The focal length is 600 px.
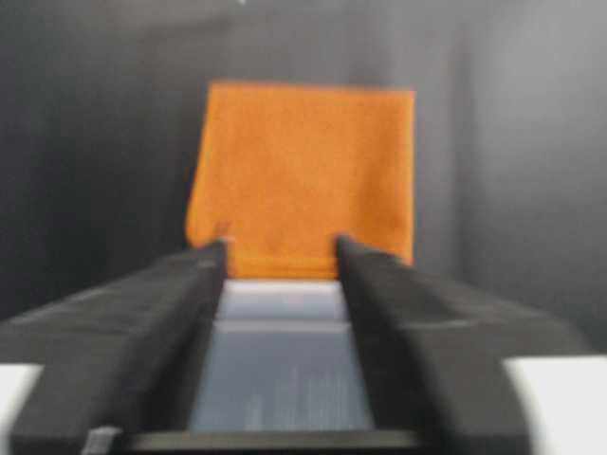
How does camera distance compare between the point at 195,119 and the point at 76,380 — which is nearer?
the point at 76,380

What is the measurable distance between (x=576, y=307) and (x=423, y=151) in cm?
15.3

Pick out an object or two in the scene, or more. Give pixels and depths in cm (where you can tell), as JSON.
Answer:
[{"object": "container", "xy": [282, 355]}, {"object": "square folded orange microfibre towel", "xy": [303, 174], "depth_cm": 45.1}]

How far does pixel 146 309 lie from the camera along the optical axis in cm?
10.4

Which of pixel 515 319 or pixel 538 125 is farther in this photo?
pixel 538 125

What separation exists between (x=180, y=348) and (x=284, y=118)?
13.93 inches

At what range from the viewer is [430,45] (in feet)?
1.595

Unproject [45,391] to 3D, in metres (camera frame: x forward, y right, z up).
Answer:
(0.088, -0.036, -0.024)

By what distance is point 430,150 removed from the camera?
17.87 inches

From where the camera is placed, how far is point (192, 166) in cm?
45.6

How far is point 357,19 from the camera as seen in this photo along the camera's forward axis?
0.497 meters

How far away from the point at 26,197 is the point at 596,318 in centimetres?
41.4

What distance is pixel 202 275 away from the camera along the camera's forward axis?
0.134 metres

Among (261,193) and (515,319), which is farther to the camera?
(261,193)

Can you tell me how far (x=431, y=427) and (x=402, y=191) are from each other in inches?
13.98

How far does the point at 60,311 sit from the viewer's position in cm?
10.1

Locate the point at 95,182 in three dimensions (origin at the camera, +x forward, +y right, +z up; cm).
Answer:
(45.4, -14.8, 3.1)

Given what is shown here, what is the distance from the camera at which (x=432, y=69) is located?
0.478 metres
